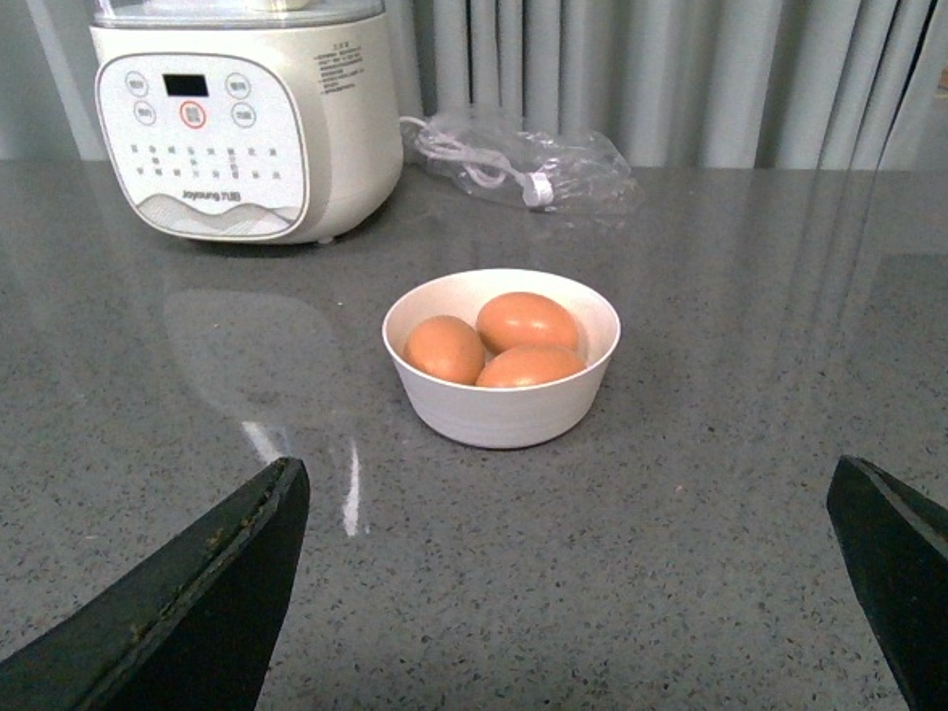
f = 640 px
Measured sideways from the fingers, the position of the white bowl at (503, 405) is 0.9 centimeters to the left.
The forward offset of the white bowl at (503, 405) from the gripper's fingertips along the approach axis is 15.3 centimeters.
